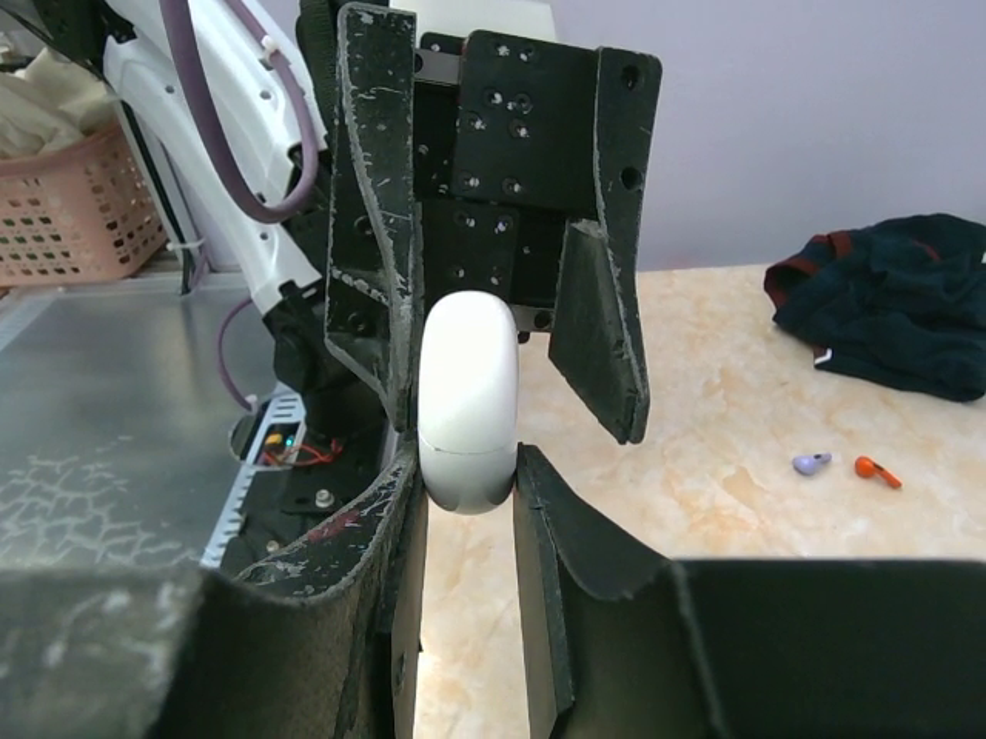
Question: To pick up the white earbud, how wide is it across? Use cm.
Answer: 1.9 cm

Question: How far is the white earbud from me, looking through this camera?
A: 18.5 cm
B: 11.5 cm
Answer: B

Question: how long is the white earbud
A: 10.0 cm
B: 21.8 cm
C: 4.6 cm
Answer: C

